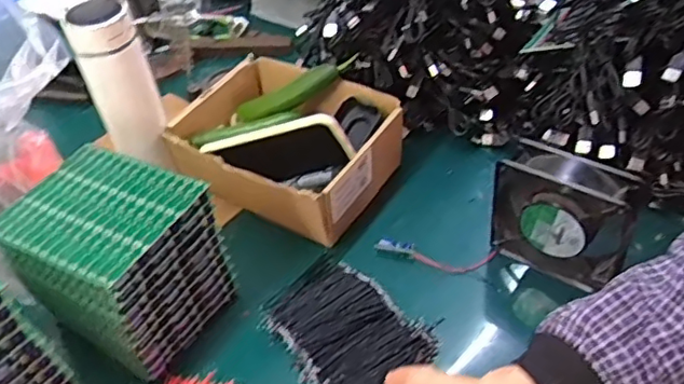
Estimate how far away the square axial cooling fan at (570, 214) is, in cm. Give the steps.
Opposite edges: (494, 180), (632, 234)
Physical size: about 13.9 cm
Size in pixels = sqrt((632 - 494)^2 + (234 - 180)^2) = 148 px
Focal length: about 640 px
Depth = focal length * physical size / size in pixels = 640 * 13.9 / 148 = 60.1 cm
